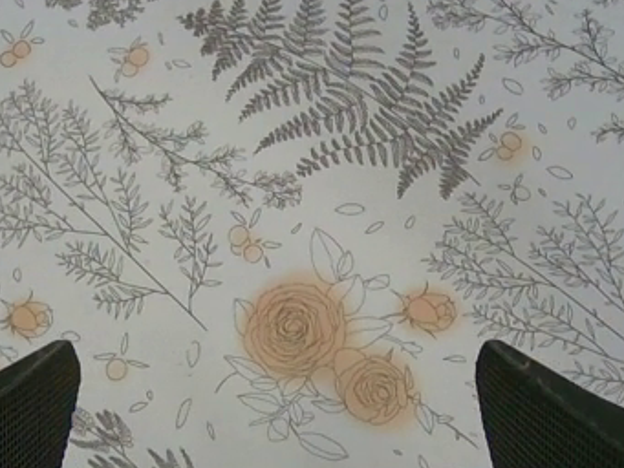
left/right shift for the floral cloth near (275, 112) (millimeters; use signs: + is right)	-3
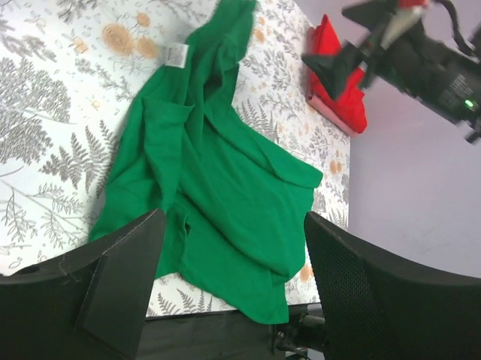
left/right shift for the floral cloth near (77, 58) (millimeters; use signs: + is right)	-177
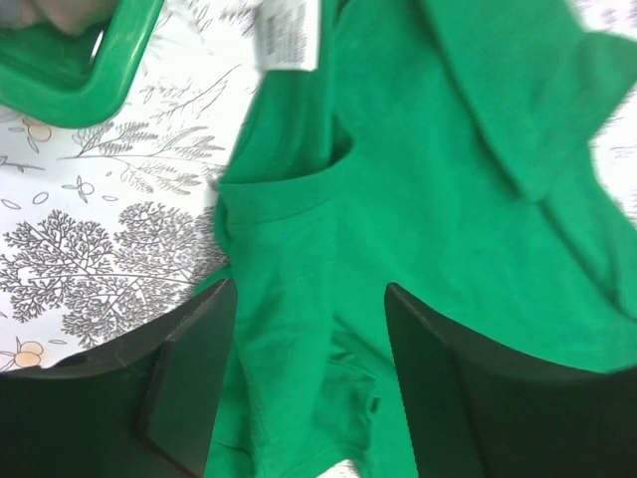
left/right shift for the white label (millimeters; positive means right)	-9
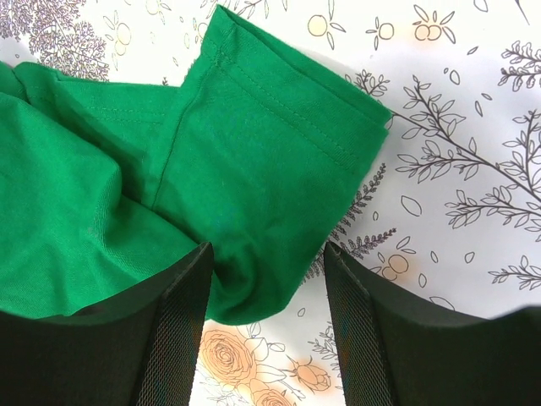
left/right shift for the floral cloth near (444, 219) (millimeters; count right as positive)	+71
